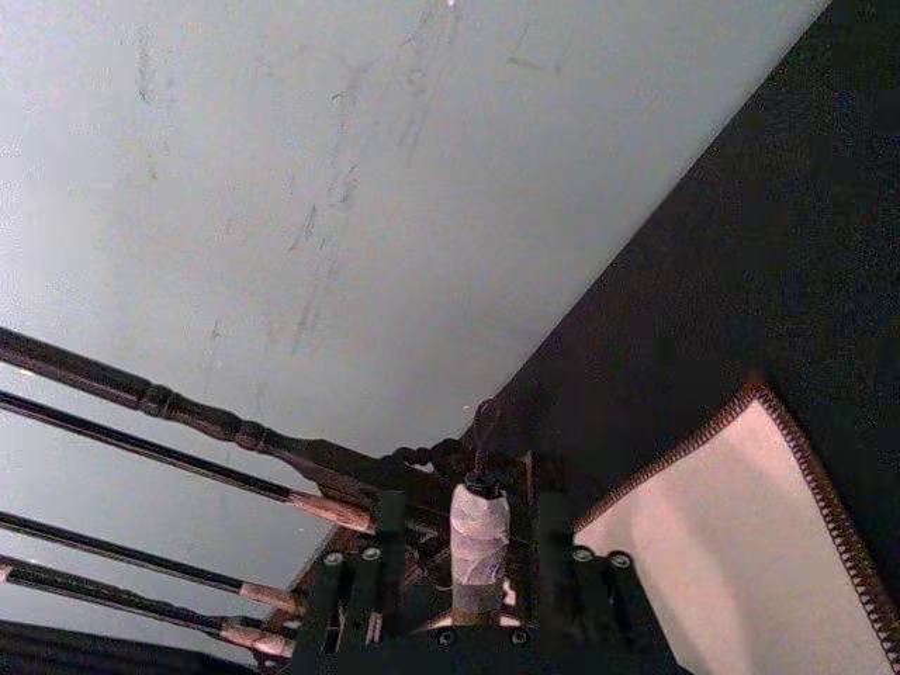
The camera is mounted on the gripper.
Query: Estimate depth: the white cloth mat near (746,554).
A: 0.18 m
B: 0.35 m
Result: A
